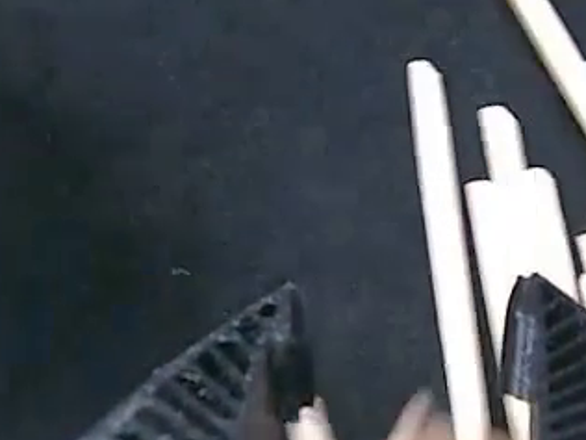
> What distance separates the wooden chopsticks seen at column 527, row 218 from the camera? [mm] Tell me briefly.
The wooden chopsticks seen at column 527, row 218 sits 179 millimetres from the camera.
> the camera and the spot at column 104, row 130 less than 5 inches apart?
No
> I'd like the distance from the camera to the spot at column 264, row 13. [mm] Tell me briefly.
The camera sees the spot at column 264, row 13 at a depth of 208 millimetres.
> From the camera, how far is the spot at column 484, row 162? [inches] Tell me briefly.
In camera coordinates, the spot at column 484, row 162 has a depth of 7.3 inches.
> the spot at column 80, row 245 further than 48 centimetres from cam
No
